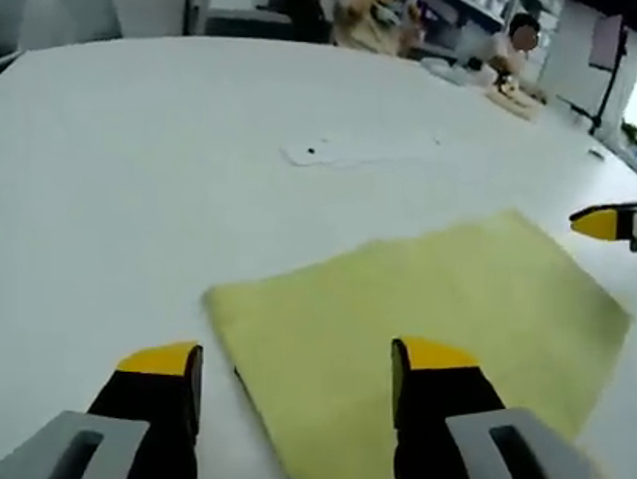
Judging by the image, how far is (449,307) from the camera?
22.2cm

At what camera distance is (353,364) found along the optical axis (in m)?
0.175

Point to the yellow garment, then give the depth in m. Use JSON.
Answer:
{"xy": [424, 307], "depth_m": 0.217}

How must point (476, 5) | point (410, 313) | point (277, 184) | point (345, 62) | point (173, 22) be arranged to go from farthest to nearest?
point (476, 5) > point (173, 22) > point (345, 62) > point (277, 184) > point (410, 313)

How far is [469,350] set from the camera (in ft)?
0.646

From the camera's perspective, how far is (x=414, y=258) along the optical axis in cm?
25.3

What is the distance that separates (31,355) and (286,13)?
2.145m

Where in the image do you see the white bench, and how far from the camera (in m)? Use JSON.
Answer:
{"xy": [129, 182], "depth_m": 0.243}

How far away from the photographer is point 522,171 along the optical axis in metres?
0.486

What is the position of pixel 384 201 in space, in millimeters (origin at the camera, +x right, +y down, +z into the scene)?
(63, -35, 309)

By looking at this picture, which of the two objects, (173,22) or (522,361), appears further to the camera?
(173,22)

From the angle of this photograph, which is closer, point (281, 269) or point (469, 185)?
point (281, 269)

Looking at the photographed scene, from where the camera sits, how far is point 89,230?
196 mm

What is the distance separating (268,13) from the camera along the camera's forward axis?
1557 millimetres

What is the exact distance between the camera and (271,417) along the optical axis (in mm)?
142

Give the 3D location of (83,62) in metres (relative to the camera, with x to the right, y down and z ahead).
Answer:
(-0.437, -0.316, 0.431)

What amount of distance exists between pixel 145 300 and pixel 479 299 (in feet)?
0.770

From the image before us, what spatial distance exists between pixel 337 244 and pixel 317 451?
15.3 centimetres

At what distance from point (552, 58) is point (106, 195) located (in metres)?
5.398
